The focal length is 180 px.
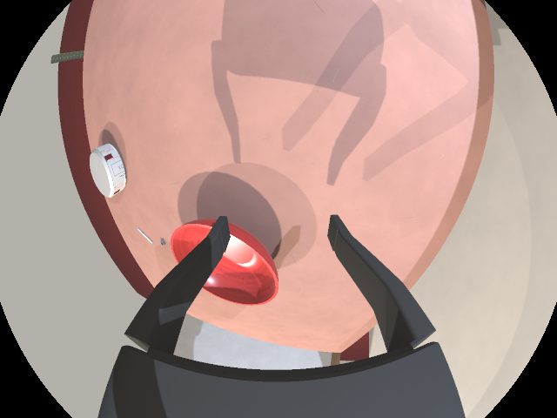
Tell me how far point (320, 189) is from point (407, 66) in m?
0.14

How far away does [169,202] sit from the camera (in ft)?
0.71

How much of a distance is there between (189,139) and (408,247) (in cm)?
26.8

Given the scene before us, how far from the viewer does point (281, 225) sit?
0.19 meters

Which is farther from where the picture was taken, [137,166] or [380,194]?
[137,166]

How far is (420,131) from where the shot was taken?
0.11m

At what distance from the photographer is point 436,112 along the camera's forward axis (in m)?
0.10

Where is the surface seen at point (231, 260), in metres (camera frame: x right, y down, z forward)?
(-0.066, 0.072, 0.241)

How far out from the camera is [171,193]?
209 mm

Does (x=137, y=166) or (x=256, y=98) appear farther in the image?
(x=137, y=166)

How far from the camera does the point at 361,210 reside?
0.532ft

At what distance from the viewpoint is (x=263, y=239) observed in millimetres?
210

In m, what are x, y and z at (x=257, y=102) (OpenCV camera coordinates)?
(-0.018, -0.088, 0.133)

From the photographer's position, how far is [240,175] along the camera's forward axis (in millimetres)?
173

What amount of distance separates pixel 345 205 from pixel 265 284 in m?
0.14

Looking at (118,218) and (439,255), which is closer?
(439,255)

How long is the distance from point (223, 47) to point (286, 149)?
112 millimetres
